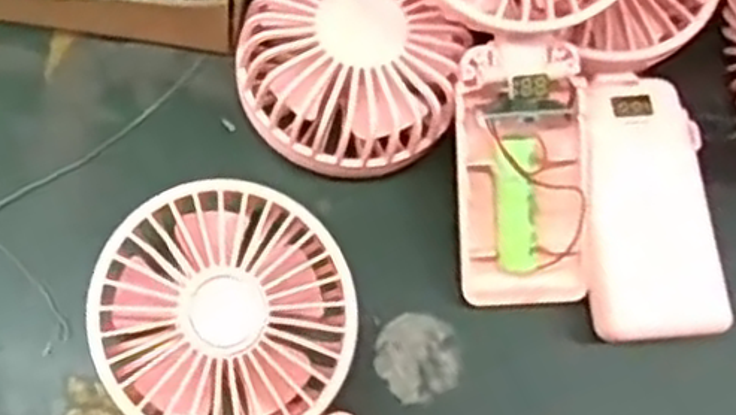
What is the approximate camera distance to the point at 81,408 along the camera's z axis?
1.122ft

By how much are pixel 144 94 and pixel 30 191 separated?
6.0 centimetres

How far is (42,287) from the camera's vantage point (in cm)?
35.0

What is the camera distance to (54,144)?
0.367 m

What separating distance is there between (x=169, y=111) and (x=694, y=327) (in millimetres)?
208

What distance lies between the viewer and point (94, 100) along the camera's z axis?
1.226ft

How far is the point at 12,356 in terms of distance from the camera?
342mm

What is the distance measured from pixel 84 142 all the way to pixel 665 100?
22.3 centimetres

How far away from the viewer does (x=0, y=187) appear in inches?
14.03

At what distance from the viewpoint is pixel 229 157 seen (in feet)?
1.233

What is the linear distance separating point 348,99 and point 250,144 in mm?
50

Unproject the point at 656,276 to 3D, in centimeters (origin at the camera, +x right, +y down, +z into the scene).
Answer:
(9.9, 2.3, 36.3)

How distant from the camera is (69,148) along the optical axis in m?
0.367

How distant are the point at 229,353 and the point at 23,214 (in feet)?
0.355

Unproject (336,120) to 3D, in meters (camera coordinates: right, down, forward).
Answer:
(-0.012, -0.033, 0.353)

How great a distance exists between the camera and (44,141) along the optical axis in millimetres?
366

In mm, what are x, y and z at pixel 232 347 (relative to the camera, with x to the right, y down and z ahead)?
(-45, 45, 312)
